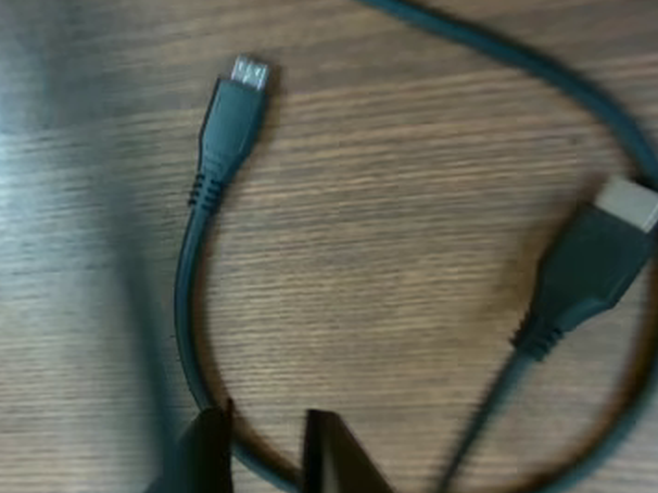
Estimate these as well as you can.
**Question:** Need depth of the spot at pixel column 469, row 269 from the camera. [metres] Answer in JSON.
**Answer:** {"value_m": 0.174}

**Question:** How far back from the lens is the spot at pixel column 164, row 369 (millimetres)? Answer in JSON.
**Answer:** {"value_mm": 190}

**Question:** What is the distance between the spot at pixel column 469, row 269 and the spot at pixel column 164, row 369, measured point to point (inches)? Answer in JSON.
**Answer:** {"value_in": 3.9}

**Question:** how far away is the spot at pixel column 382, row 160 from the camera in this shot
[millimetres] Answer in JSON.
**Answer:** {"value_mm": 170}

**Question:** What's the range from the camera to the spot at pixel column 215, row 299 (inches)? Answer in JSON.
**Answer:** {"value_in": 7.2}

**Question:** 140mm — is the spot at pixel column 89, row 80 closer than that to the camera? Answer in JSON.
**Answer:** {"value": false}

